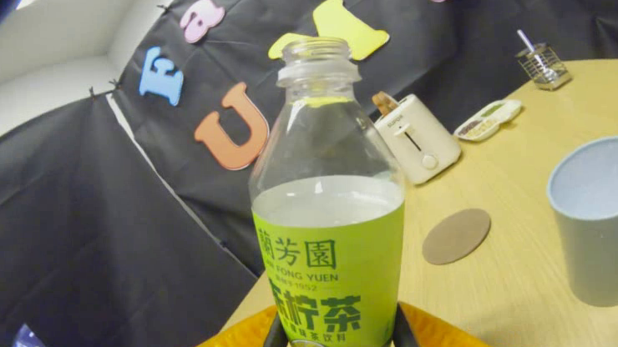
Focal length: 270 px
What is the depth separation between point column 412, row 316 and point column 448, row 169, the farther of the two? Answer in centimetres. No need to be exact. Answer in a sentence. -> From the camera, point column 448, row 169 is more distant than point column 412, row 316 by 37 cm.
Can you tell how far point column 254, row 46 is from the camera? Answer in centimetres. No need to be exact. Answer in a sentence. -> In camera coordinates, point column 254, row 46 has a depth of 82 cm.
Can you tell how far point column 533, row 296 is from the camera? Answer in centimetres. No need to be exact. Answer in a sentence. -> The depth at point column 533, row 296 is 12 cm.
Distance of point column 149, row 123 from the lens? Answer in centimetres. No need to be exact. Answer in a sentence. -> Relative to the camera, point column 149, row 123 sits at a depth of 104 cm.
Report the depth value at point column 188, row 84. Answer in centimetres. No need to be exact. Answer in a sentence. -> Looking through the camera, point column 188, row 84 is about 94 cm away.
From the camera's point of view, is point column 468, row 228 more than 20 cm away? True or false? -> true
